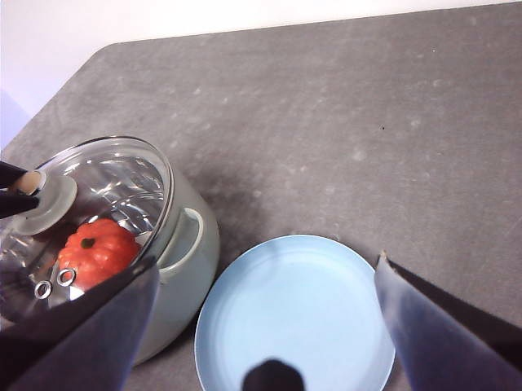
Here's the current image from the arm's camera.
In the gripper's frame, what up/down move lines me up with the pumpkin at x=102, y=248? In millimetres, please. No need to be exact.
120 down
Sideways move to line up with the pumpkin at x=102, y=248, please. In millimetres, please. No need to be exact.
173 left
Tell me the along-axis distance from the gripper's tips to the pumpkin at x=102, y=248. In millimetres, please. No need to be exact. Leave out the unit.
226
